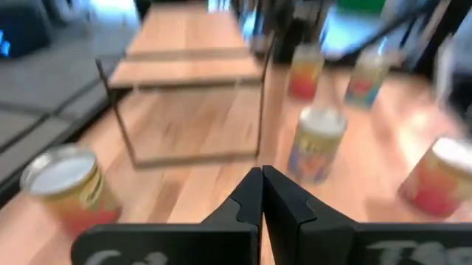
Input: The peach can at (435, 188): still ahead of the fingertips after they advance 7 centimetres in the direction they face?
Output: Yes
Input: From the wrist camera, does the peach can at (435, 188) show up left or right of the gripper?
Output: Right
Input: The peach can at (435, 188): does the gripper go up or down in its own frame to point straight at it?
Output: Down
